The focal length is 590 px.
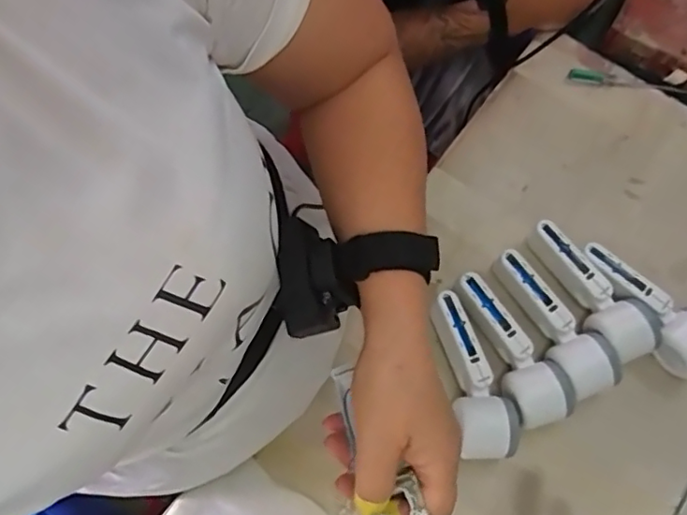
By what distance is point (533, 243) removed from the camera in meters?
0.636

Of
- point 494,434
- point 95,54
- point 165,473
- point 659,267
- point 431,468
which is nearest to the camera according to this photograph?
point 95,54

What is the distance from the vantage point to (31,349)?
23.0 centimetres

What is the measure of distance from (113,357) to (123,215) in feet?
0.214

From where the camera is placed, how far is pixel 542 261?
25.08 inches

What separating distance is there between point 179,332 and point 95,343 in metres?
0.035

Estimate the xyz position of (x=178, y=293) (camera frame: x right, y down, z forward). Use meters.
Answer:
(-0.072, 0.016, 0.255)

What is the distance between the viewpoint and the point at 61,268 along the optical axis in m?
0.224

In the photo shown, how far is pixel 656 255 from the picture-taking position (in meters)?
0.648

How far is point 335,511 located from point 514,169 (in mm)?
424

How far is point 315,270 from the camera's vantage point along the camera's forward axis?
1.153 feet

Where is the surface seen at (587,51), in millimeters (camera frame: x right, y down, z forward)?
(295, -248, 708)

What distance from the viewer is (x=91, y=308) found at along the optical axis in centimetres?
23.8

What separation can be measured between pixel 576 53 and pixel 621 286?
0.296 m

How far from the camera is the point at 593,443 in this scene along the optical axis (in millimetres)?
590

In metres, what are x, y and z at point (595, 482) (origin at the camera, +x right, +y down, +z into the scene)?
(0.251, 0.224, 0.582)

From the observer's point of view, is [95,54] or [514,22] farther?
[514,22]

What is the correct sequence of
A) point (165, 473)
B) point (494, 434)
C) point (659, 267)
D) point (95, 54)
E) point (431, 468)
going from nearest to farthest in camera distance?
point (95, 54)
point (431, 468)
point (165, 473)
point (494, 434)
point (659, 267)

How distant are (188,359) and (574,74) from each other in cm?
61.5

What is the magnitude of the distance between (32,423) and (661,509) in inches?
22.73

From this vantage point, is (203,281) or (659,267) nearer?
(203,281)

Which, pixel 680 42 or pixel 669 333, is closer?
pixel 669 333

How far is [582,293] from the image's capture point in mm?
613
